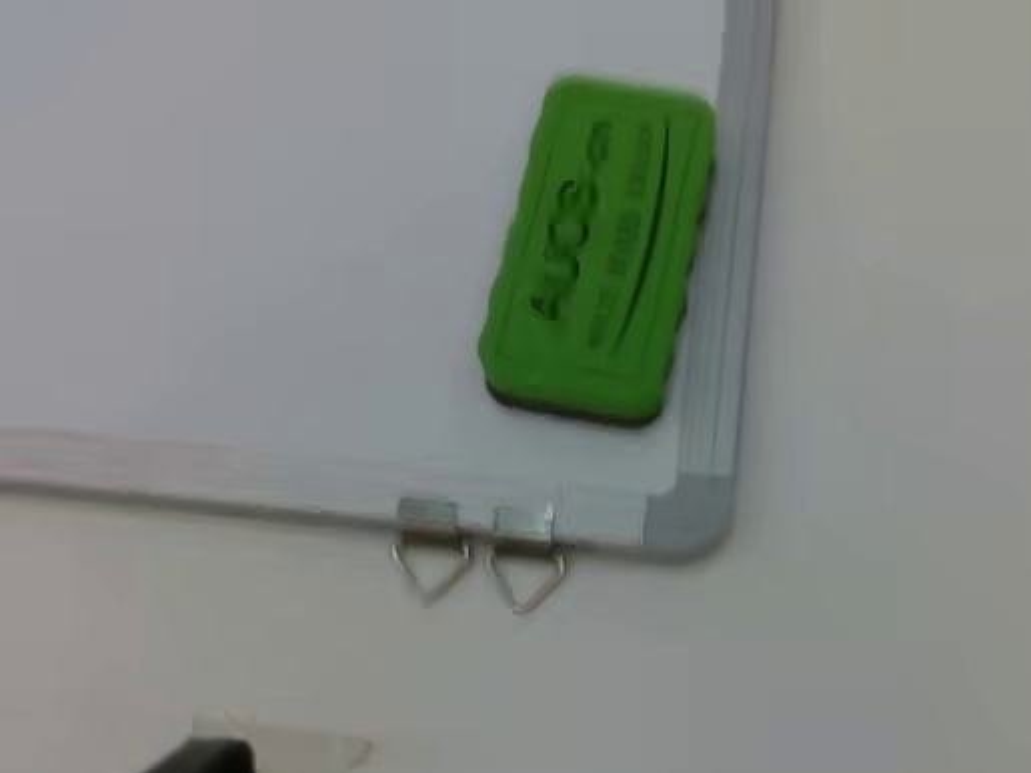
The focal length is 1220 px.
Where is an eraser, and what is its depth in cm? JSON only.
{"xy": [597, 249], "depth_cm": 38.5}
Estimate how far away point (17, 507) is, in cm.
37.8
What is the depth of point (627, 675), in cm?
36.2
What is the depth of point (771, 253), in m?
0.411
